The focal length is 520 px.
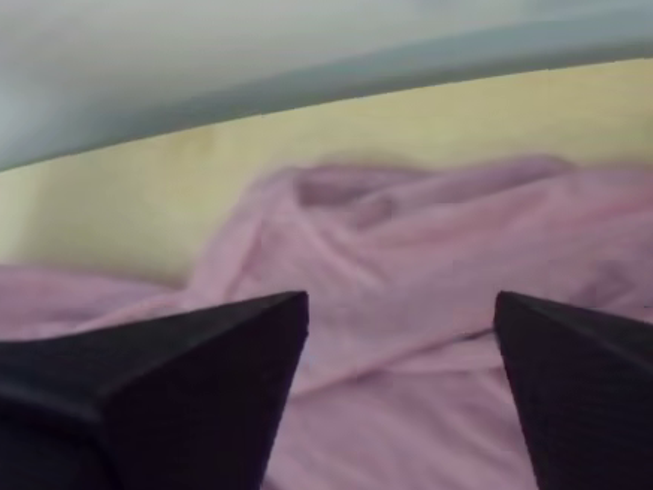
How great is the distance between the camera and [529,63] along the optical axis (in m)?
0.254

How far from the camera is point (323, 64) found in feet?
0.934

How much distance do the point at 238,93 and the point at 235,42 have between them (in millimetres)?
49

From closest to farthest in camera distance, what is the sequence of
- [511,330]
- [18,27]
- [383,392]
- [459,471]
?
1. [511,330]
2. [459,471]
3. [383,392]
4. [18,27]

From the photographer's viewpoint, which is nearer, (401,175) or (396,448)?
(396,448)

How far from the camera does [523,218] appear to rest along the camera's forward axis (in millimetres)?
192

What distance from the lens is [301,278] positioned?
0.238 metres

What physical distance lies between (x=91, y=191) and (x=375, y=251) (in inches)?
9.30

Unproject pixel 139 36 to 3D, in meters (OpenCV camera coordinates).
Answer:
(-0.118, -0.121, 0.280)

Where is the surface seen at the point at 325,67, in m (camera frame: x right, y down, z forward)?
(-0.002, -0.103, 0.288)

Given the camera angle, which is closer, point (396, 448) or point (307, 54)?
point (396, 448)

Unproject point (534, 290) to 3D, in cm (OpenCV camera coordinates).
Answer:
(7.8, 1.9, 18.3)

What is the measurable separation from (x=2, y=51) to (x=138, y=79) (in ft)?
0.377

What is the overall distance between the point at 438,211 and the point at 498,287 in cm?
4.2

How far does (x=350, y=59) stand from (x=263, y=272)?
13.0 cm

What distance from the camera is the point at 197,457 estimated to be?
0.215 ft

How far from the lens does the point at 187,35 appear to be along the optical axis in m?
0.276

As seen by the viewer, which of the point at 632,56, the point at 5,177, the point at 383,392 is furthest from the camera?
the point at 5,177

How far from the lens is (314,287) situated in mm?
234

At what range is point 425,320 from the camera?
0.204 m

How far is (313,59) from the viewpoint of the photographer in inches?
11.08

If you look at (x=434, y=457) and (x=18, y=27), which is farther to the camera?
(x=18, y=27)

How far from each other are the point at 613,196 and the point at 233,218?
0.588 ft
